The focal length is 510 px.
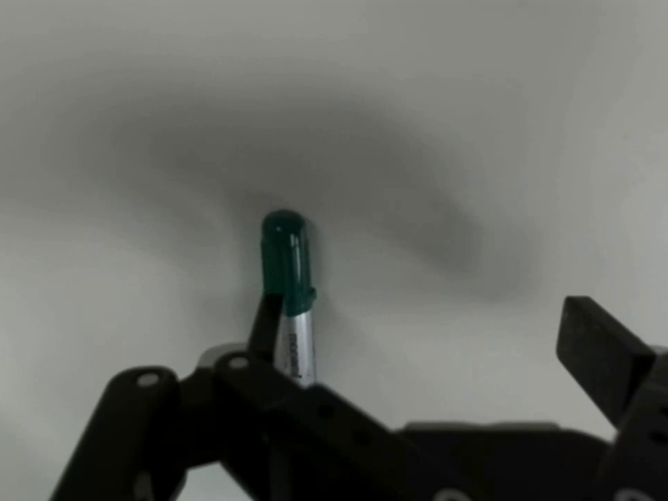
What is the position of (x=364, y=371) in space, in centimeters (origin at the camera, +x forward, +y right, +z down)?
(20.6, 1.2, 4.9)

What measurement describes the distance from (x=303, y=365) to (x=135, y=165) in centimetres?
9.2

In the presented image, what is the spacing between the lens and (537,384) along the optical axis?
0.21 meters

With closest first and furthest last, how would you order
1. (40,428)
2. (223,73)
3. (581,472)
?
1. (581,472)
2. (223,73)
3. (40,428)

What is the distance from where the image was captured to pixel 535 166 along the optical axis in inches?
6.78

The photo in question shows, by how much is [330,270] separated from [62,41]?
0.11 m

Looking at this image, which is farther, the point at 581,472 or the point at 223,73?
the point at 223,73

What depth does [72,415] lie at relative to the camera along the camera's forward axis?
0.21m

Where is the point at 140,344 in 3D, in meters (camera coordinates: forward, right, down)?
(0.196, -0.075, 0.036)

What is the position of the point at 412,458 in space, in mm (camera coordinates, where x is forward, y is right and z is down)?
(77, 12, 32)

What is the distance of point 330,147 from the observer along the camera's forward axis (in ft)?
0.55

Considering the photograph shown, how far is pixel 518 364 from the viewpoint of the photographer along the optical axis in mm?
208

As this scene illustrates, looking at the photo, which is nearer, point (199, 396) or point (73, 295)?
point (199, 396)

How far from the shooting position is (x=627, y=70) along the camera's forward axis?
16.0 cm

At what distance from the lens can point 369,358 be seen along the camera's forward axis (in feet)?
0.67

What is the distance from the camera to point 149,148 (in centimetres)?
16.5

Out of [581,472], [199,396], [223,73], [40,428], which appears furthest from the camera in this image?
[40,428]

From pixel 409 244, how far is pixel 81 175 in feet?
0.37

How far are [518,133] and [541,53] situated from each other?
2.5cm

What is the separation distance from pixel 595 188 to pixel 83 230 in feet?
0.58

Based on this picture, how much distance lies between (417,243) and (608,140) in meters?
0.07

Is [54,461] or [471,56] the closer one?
[471,56]

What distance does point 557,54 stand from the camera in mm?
157
